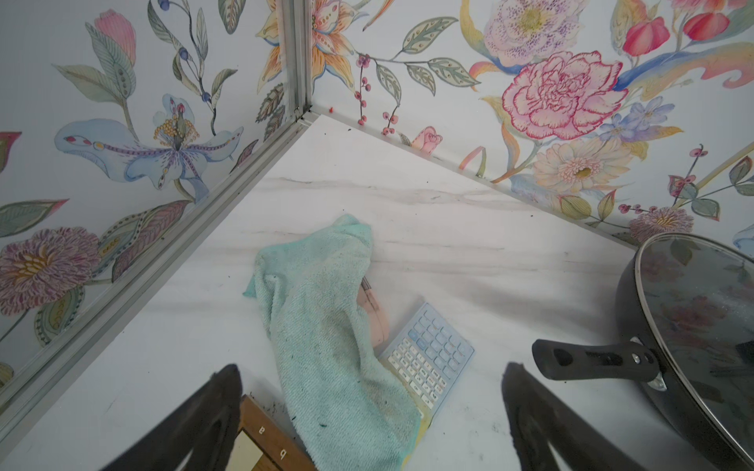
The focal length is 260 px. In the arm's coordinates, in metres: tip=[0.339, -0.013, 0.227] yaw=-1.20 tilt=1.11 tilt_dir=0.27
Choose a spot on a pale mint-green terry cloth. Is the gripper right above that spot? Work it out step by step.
Pale mint-green terry cloth: pixel (352, 409)
Going straight down, the gripper lands at: (335, 412)
Error right in the picture ~ 0.015 m
Error up in the picture ~ 0.003 m
Picture right, in the arm's axes = (cos(yaw), sin(yaw)) = (cos(-1.20), sin(-1.20)) = (0.362, -0.932)
Picture up, in the arm's axes = (-sin(yaw), cos(yaw)) = (0.932, 0.362)
Move = error right * picture right + error up * picture up = 0.015 * (0.362, -0.932) + 0.003 * (0.932, 0.362) = (0.008, -0.013) m
Target = tip + move = (0.339, -0.013) + (0.008, -0.013) = (0.347, -0.026) m
Length of the move = sqrt(0.008**2 + (-0.013)**2) = 0.015 m
Lined up (within 0.02 m)? 0.015 < 0.02, so yes
